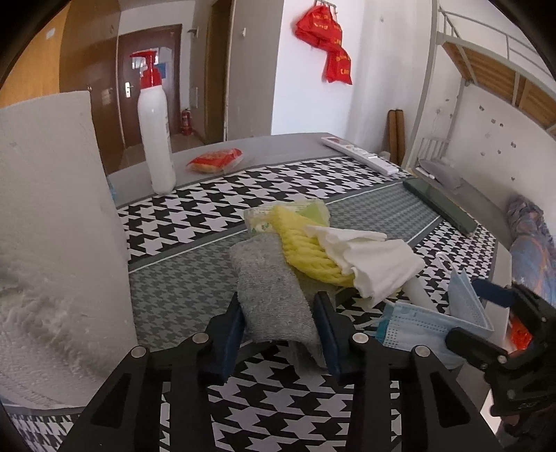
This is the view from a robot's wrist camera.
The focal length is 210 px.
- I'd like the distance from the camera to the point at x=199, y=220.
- It's about 8.9 inches away.
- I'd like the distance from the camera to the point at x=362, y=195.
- It's about 11.8 inches away.
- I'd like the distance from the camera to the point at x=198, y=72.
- It's about 81.4 inches away.
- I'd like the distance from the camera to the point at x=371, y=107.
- It's about 60.9 inches away.
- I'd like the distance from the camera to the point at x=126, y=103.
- It's about 85.4 inches away.
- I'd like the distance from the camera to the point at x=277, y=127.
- It's about 49.6 inches away.
